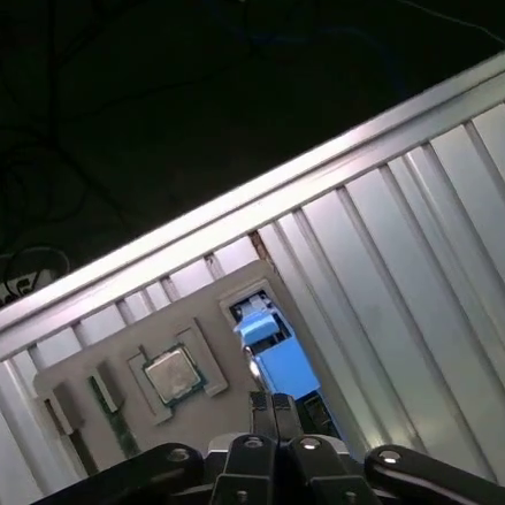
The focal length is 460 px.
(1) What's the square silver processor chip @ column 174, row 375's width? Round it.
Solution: That'd be about 3 centimeters.
